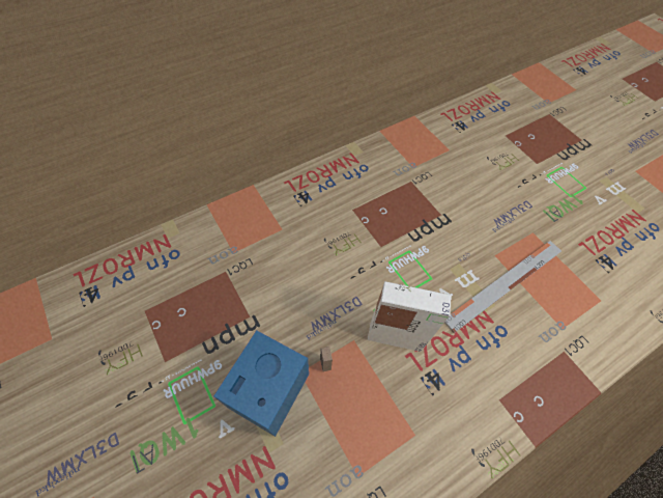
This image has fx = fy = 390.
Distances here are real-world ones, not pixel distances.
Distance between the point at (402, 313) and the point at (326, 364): 115 millimeters
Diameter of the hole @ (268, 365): 27 millimeters
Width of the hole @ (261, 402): 8 millimeters
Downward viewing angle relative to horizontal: 59 degrees
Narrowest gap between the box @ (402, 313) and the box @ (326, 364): 56 millimeters
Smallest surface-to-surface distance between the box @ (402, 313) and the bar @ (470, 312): 36 millimeters
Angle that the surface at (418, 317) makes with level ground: 90 degrees
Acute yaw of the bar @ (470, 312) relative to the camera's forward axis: 52 degrees
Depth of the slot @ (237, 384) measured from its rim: 8 millimeters
